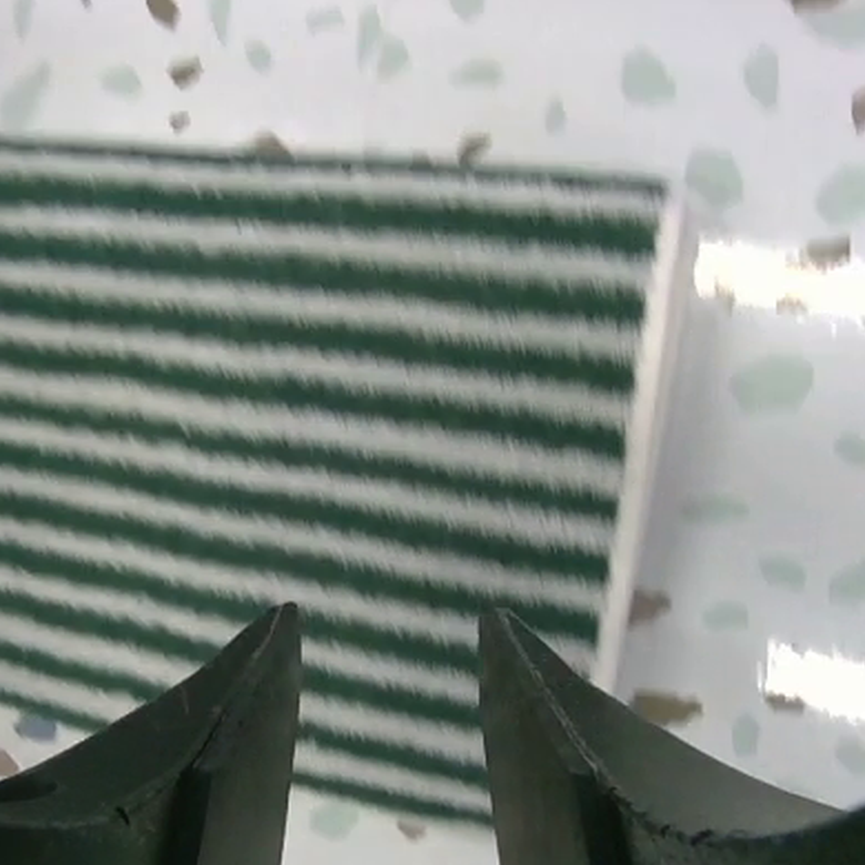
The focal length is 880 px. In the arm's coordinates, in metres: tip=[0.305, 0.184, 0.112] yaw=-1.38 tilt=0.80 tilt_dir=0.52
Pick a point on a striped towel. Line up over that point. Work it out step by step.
Striped towel: pixel (25, 411)
Where the gripper would land: (494, 551)
Offset right in the picture ≈ -0.150 m
Offset up in the picture ≈ 0.036 m
Picture right, in the arm's axes = (cos(yaw), sin(yaw)) = (cos(-1.38), sin(-1.38)) = (0.190, -0.982)
Picture up, in the arm's axes = (-sin(yaw), cos(yaw)) = (0.982, 0.190)
Move = offset right · picture right + offset up · picture up = -0.150 · (0.190, -0.982) + 0.036 · (0.982, 0.190) = (0.007, 0.154) m
New position = tip + move = (0.305, 0.184) + (0.007, 0.154) = (0.312, 0.338) m
Distance to move = √(0.007² + 0.154²) = 0.154 m
Lined up before the move (within 0.02 m)? 0.154 ≥ 0.02, so no
